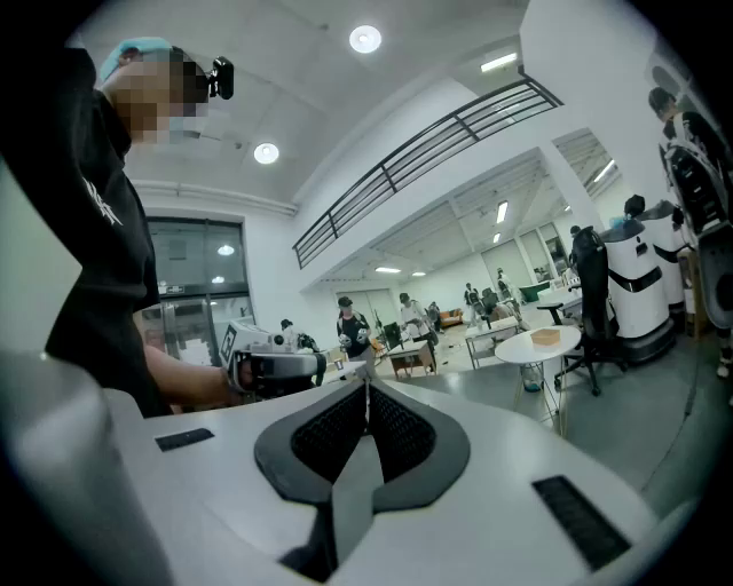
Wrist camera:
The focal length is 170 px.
| the spot at pixel [346, 198] depth from viewpoint | 3.34 m |
| the spot at pixel [361, 135] depth from viewpoint | 2.96 m |
| the spot at pixel [213, 278] depth from viewpoint | 2.97 m |
| the spot at pixel [238, 219] depth from viewpoint | 3.57 m |
| the spot at pixel [408, 189] depth from viewpoint | 2.31 m |
| the spot at pixel [422, 139] depth from viewpoint | 2.23 m |
